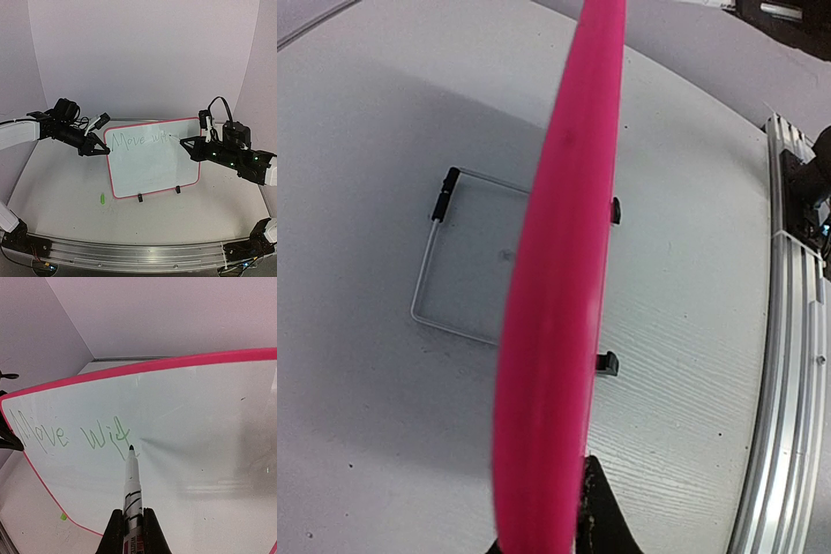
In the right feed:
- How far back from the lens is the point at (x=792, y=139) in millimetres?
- ~612 mm
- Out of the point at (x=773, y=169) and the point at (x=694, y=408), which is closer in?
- the point at (x=694, y=408)
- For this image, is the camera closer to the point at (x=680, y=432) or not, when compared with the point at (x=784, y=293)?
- yes
